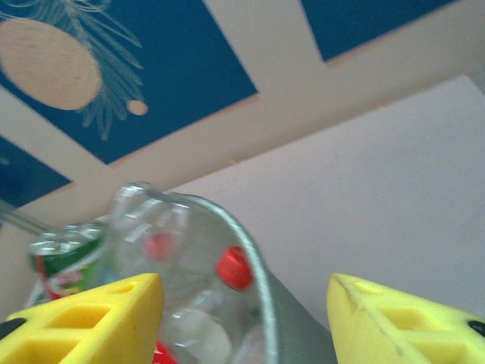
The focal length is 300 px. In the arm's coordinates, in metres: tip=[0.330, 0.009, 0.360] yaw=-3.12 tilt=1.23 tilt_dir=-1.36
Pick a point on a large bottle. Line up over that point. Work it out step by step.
Large bottle: pixel (204, 330)
Going straight down, the gripper lands: below the picture
Gap right in the picture ≈ -0.085 m
Gap up in the picture ≈ 0.020 m
Picture right, in the arm's axes = (cos(yaw), sin(yaw)) = (cos(-3.12), sin(-3.12)) = (-1.000, -0.022)
Picture up, in the arm's axes = (-sin(yaw), cos(yaw)) = (0.022, -1.000)
Move = gap right · picture right + gap up · picture up = -0.085 · (-1.000, -0.022) + 0.020 · (0.022, -1.000) = (0.085, -0.018) m
Goal = tip + move = (0.330, 0.009) + (0.085, -0.018) = (0.415, -0.009) m
Length of the move = √(0.085² + (-0.018)²) = 0.087 m
Already lined up (within 0.02 m)? 0.087 ≥ 0.02, so no
